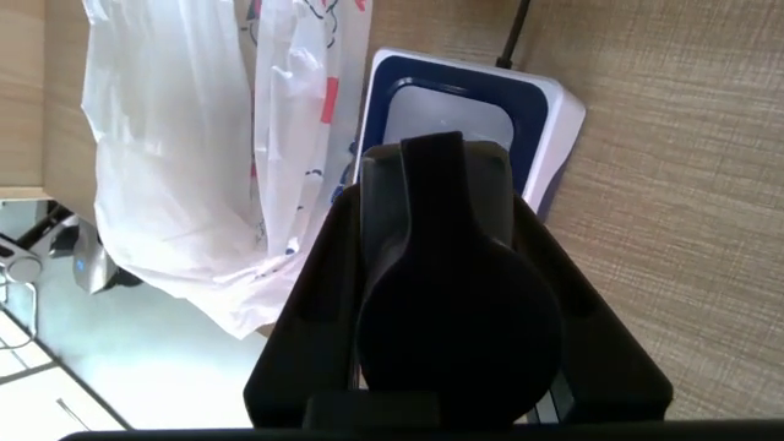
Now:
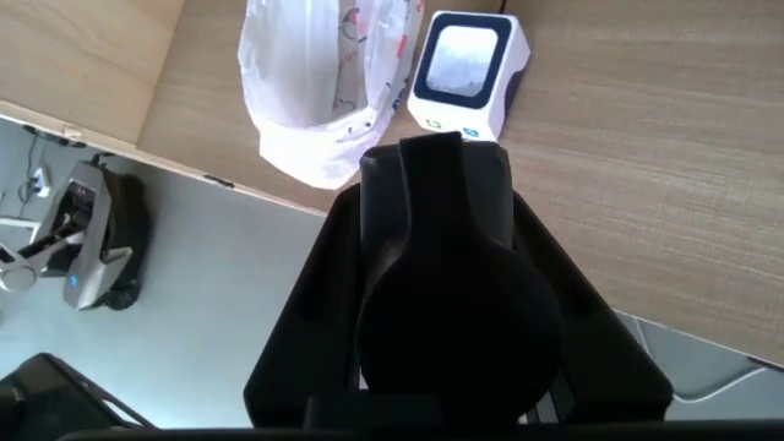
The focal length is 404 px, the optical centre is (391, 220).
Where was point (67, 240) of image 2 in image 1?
[64, 224]
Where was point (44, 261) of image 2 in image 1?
[48, 245]
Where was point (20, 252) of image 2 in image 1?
[19, 244]
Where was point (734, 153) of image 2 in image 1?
out of view
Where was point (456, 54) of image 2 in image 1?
hidden
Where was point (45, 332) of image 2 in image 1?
[78, 300]
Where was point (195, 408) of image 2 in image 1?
[223, 380]
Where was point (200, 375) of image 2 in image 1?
[222, 349]
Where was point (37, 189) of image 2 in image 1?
hidden
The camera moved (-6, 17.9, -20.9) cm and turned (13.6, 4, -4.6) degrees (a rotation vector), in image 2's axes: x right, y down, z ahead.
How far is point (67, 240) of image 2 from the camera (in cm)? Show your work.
Match in image 1: (64, 224)
Lens distortion: small
Corrected for the turn = (64, 224) rotated by (-13.6, -4, 4.6) degrees = (2, 295)
Parallax in x = 2 - 67 = -65 px
Pixels from centre = 2 - 391 = -389 px
Depth = (focal length · move right - pixels from centre · move ahead) / parallax = (404 · (-6) - (-389) · (-20.9)) / (-65) = (-2424 - 8130.1) / (-65) = -10554.1 / (-65) = 162.4 cm
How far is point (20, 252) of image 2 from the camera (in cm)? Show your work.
Match in image 1: (19, 244)
Lens distortion: small
Corrected for the turn = (19, 244) rotated by (-13.6, -4, 4.6) degrees = (-57, 314)
Parallax in x = -57 - 20 = -77 px
Pixels from centre = -57 - 391 = -448 px
Depth = (focal length · move right - pixels from centre · move ahead) / parallax = (404 · (-6) - (-448) · (-20.9)) / (-77) = (-2424 - 9363.2) / (-77) = -11787.2 / (-77) = 153.1 cm
